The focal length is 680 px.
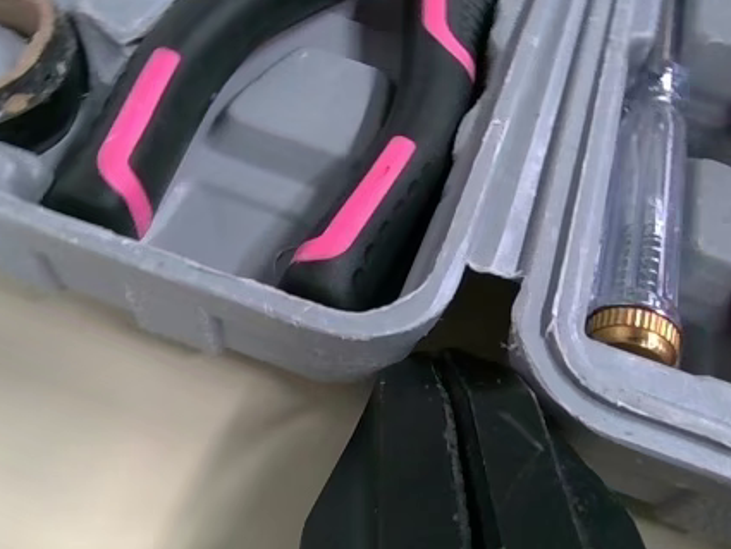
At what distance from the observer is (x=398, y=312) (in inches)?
3.06

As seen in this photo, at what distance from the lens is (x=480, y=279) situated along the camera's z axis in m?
0.085

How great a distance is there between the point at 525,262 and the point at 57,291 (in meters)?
0.067

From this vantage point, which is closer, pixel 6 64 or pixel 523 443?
pixel 523 443

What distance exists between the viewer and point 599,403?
0.247ft

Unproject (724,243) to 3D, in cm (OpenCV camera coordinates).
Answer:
(5.6, -0.5, 10.3)

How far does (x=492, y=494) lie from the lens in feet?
0.199

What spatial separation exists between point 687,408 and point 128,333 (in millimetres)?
78

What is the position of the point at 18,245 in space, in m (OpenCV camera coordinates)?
(-0.044, -0.004, 0.086)

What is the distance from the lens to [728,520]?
8.1 centimetres

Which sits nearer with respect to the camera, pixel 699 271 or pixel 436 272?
pixel 436 272

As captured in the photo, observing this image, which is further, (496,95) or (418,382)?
(496,95)

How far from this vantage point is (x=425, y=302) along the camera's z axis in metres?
0.079

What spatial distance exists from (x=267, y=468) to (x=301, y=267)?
0.029 metres

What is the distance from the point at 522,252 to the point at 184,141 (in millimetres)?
52

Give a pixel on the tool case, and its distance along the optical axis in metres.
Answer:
(221, 293), 0.078 metres

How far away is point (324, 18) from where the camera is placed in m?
0.130

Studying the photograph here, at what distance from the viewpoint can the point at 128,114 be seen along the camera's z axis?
0.306ft
